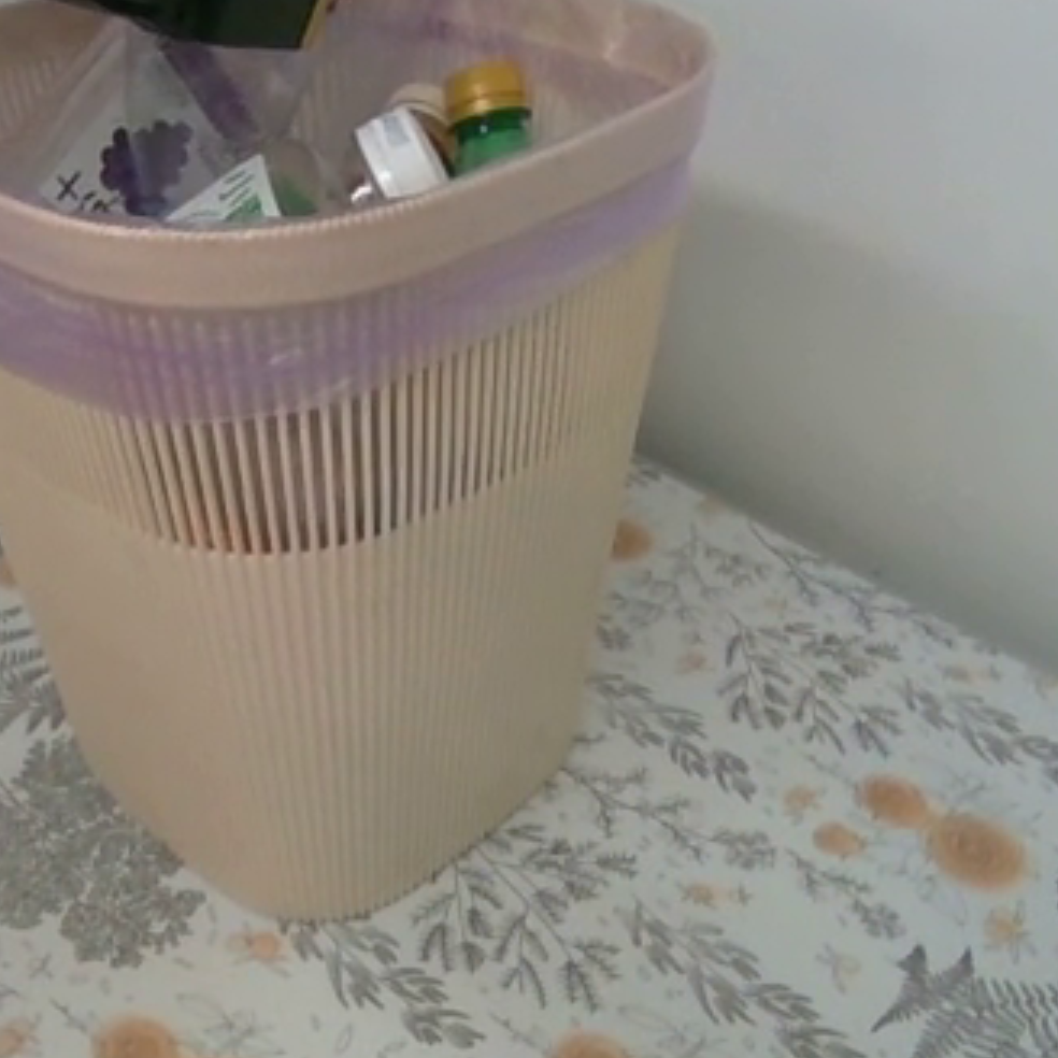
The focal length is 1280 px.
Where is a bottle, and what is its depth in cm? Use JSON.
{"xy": [488, 95], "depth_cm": 46.6}
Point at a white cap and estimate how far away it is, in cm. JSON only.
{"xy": [401, 159], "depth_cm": 39.4}
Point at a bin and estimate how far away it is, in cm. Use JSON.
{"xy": [301, 466], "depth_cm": 36.7}
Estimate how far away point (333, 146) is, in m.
0.532
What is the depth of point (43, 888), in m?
0.547
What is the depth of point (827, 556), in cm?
70.2
